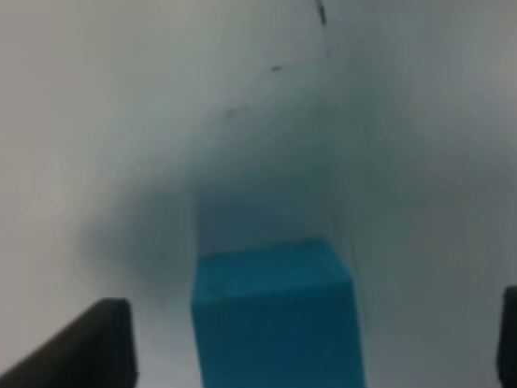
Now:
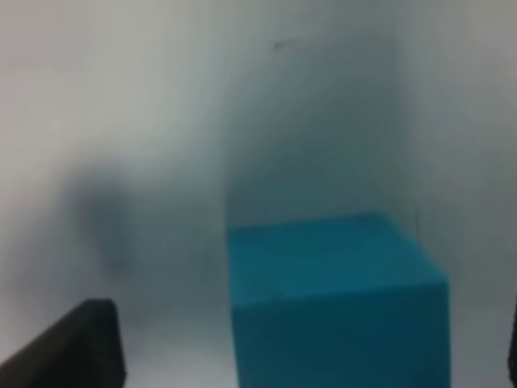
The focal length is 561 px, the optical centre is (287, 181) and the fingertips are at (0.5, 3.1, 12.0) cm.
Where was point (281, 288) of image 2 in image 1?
[231, 292]
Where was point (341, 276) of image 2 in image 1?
[277, 282]
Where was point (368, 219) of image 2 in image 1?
[312, 246]
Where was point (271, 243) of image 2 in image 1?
[231, 264]
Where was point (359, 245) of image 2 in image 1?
[297, 263]
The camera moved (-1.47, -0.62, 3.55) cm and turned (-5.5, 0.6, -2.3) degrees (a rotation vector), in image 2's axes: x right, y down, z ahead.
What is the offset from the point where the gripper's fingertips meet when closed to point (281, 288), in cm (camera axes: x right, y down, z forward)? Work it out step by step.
In image 1: (231, 292)
Lens distortion: small
Without the rotation = (231, 292) rotated by (5.5, -0.6, 2.3) degrees = (223, 235)
Parallax in x = 223 - 281 = -58 px
Pixels from centre = 223 - 287 = -64 px
Depth = (focal length * move right - pixels from centre * move ahead) / parallax = (561 * (-1.47) - (-64) * 3.55) / (-58) = (-824.67 - (-227.2)) / (-58) = -597.47 / (-58) = 10.3 cm
Right of the camera = (x - centre x) * depth / focal length = (281 - 287) * 10.3 / 561 = -0.1 cm
Down from the camera = (y - centre y) * depth / focal length = (288 - 181) * 10.3 / 561 = 2.0 cm
Offset = (right, down, depth) - fingertips = (-0.1, 2.0, 10.3) - (0.5, 3.1, 12.0) = (-0.6, -1.1, -1.7) cm
If I closed now, would that point be between the fingertips? maybe
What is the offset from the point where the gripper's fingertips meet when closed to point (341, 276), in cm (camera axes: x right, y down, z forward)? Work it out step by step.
In image 1: (277, 282)
Lens distortion: small
Without the rotation = (277, 282) rotated by (5.5, -0.6, 2.3) degrees = (268, 227)
Parallax in x = 268 - 341 = -73 px
Pixels from centre = 268 - 287 = -19 px
Depth = (focal length * move right - pixels from centre * move ahead) / parallax = (561 * (-1.47) - (-19) * 3.55) / (-73) = (-824.67 - (-67.45)) / (-73) = -757.22 / (-73) = 10.4 cm
Right of the camera = (x - centre x) * depth / focal length = (341 - 287) * 10.4 / 561 = 1.0 cm
Down from the camera = (y - centre y) * depth / focal length = (276 - 181) * 10.4 / 561 = 1.8 cm
Offset = (right, down, depth) - fingertips = (1.0, 1.8, 10.4) - (0.5, 3.1, 12.0) = (0.5, -1.3, -1.6) cm
If I closed now, would that point be between the fingertips? no
